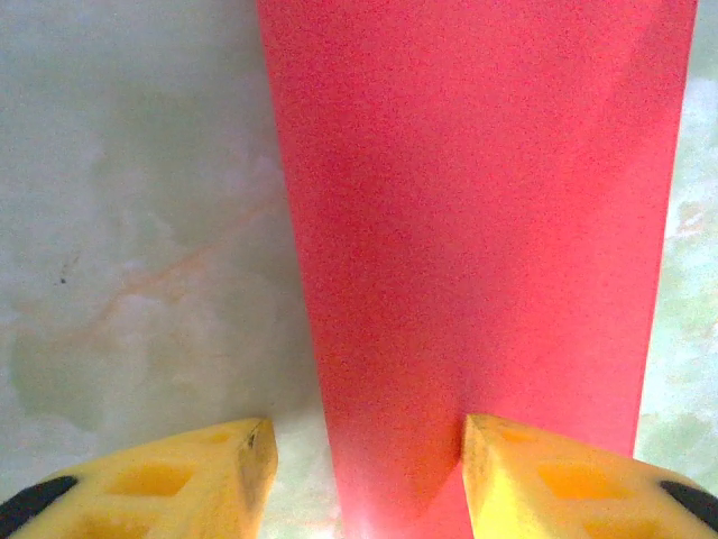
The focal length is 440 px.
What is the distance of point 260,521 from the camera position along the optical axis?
0.295 ft

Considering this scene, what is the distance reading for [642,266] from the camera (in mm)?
110

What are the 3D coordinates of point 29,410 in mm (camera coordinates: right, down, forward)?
(-58, 25, 76)

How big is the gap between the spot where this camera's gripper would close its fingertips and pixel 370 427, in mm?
5

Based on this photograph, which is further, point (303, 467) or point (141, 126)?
point (303, 467)

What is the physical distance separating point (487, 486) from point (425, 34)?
80mm

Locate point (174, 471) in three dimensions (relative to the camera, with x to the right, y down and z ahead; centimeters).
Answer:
(-3.0, 3.3, 7.1)

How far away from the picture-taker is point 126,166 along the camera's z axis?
0.069 meters

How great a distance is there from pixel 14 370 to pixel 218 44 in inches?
2.50

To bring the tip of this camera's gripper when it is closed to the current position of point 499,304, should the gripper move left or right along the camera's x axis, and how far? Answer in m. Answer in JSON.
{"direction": "right", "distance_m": 0.030}

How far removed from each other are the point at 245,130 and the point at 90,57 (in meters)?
0.024

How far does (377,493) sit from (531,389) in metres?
0.045

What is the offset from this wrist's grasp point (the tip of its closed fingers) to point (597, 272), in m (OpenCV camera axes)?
(0.056, -0.029, 0.010)

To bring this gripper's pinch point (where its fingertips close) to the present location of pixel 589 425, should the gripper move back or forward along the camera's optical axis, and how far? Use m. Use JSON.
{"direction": "forward", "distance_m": 0.026}

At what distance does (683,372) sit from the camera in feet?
0.424

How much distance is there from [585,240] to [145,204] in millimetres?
92

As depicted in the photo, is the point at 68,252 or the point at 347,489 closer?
the point at 68,252

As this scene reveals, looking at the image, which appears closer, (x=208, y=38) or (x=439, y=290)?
(x=208, y=38)

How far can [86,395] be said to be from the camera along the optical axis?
78 millimetres

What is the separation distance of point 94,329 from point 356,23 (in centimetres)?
6.8

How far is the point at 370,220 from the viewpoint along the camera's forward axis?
8.3cm

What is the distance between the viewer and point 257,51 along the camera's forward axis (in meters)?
0.070

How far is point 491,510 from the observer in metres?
0.075

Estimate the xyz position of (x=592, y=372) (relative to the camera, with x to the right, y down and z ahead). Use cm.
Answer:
(6.2, 2.7, 11.6)

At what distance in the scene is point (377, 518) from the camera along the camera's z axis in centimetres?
10.6
